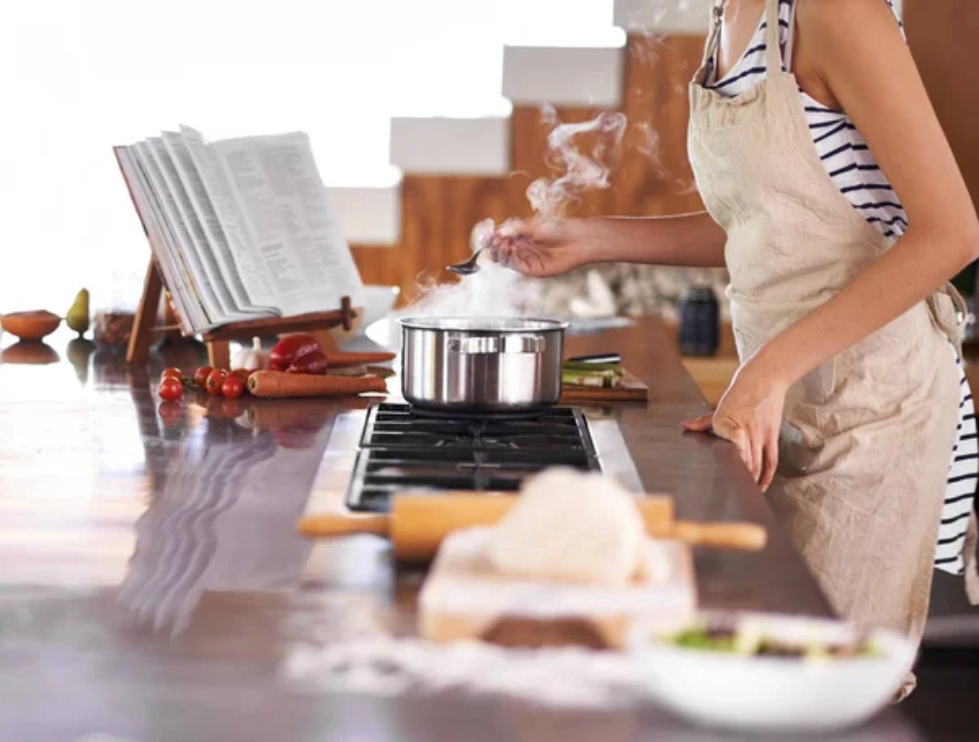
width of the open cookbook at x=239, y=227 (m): 0.4
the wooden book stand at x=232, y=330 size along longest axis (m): 0.3
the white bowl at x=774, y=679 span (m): 0.2
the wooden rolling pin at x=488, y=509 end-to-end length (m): 0.4
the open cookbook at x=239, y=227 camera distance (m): 2.9
